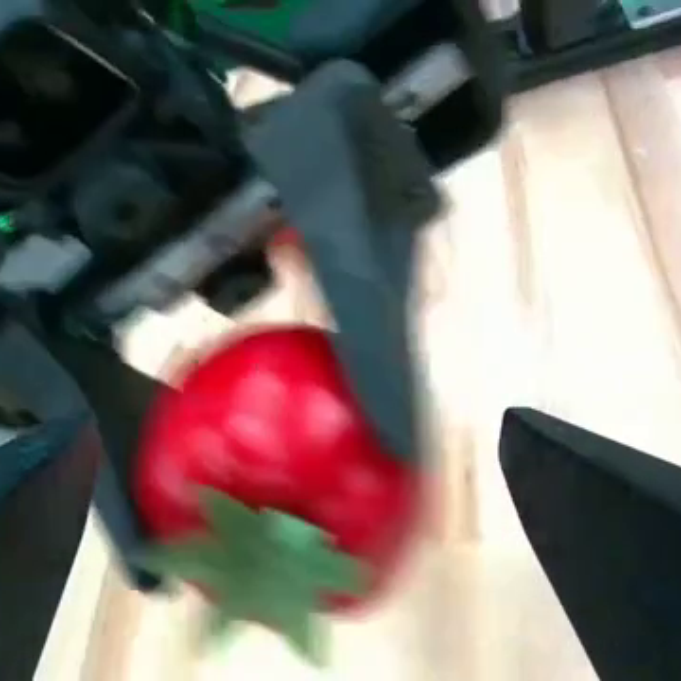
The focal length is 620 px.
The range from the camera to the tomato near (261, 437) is 12cm.
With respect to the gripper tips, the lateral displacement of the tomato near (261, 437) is 1cm to the left.
